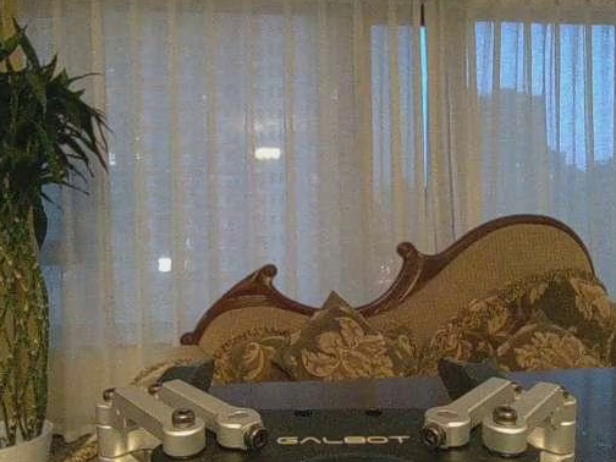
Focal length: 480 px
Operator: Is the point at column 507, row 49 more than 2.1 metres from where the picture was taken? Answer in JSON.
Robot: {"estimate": true}
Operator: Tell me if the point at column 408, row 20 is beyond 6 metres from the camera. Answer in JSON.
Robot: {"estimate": false}
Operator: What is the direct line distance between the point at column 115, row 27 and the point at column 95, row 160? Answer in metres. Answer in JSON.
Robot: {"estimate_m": 0.67}
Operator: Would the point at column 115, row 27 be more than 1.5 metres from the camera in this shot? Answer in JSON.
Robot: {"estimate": true}
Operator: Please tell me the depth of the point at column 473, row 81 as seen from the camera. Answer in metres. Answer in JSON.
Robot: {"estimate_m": 2.68}
